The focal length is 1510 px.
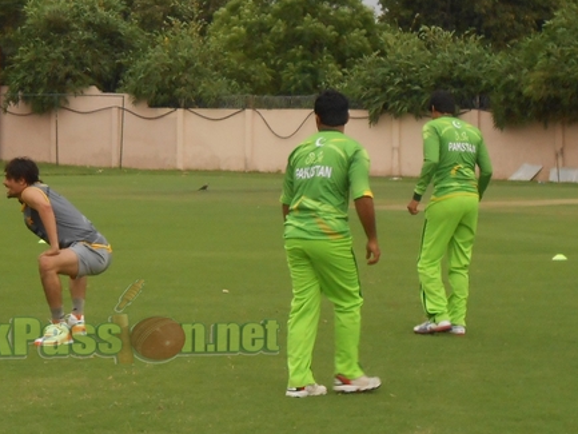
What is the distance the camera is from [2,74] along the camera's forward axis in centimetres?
5540

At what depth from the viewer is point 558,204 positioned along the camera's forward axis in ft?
103

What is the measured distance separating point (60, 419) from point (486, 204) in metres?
23.5

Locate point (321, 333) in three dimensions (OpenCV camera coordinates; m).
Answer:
(0.25, 0.90, 11.82)

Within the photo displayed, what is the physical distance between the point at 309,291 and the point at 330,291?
0.13 metres

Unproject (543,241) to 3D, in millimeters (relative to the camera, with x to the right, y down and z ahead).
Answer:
(3534, 332, 21410)

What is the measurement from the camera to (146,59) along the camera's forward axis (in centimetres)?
5255

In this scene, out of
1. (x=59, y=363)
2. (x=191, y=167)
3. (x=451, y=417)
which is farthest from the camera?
(x=191, y=167)

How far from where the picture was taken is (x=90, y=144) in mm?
53413

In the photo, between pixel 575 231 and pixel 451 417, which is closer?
pixel 451 417

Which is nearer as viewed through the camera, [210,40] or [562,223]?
[562,223]

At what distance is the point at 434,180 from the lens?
12090 mm

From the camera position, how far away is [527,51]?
1816 inches

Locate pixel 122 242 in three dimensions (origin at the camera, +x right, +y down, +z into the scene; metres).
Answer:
(-2.21, 0.34, 19.92)

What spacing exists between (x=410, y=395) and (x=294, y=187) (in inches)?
56.8

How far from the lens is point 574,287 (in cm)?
1517

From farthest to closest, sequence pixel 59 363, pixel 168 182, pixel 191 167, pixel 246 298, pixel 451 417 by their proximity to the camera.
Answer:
1. pixel 191 167
2. pixel 168 182
3. pixel 246 298
4. pixel 59 363
5. pixel 451 417

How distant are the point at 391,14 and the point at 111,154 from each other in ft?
54.0

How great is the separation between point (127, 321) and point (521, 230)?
14.0 m

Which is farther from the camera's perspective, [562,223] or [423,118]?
[423,118]

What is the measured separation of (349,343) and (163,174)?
38192mm

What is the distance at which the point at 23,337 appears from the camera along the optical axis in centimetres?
1096

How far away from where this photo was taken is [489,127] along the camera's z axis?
4731 centimetres
